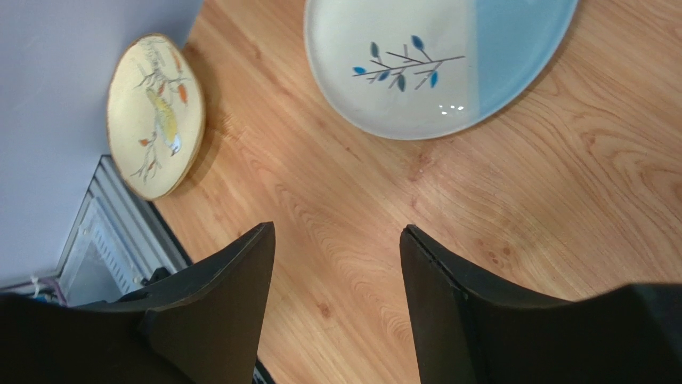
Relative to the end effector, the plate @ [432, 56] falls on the right.
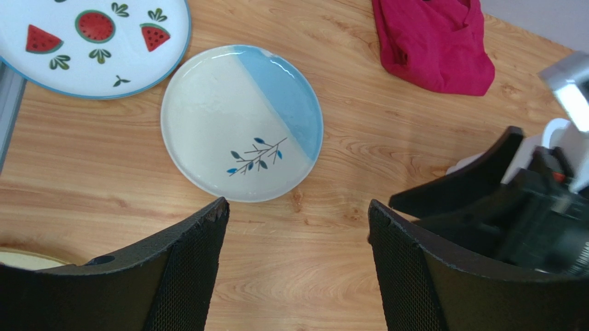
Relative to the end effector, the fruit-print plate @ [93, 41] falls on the left.
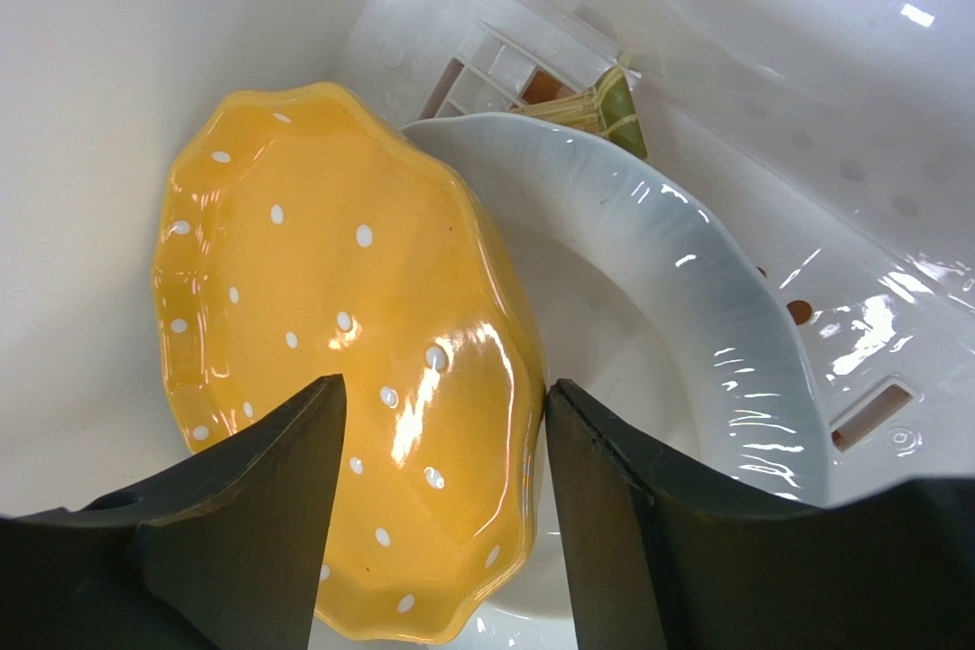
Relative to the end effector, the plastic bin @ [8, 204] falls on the left.
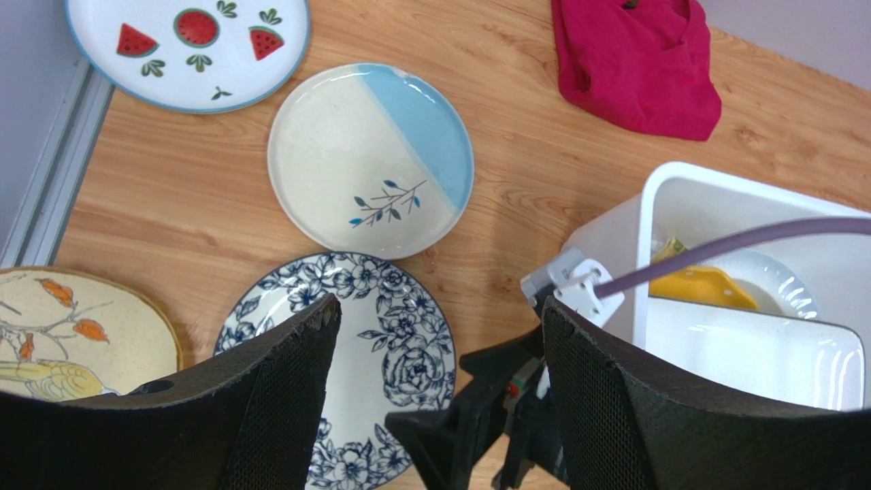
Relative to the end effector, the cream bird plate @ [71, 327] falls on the left.
